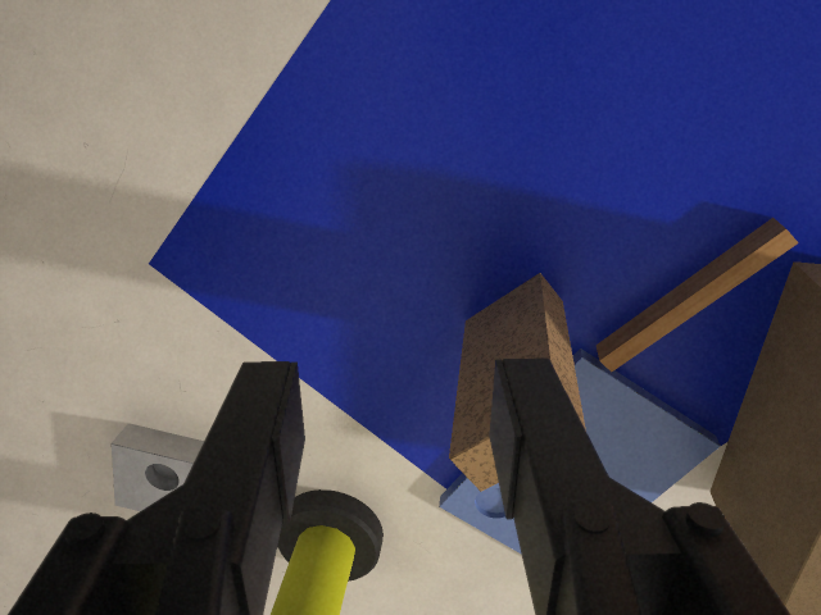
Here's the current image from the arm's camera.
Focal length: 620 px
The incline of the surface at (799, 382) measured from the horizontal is 90°.
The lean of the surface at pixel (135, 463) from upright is 90°.
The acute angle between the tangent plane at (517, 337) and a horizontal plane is 90°.
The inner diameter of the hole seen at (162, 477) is 1.1 inches.
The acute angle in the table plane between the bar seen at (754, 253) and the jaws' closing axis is 47°.
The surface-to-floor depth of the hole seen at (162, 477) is 0.5 inches.
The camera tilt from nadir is 28°.
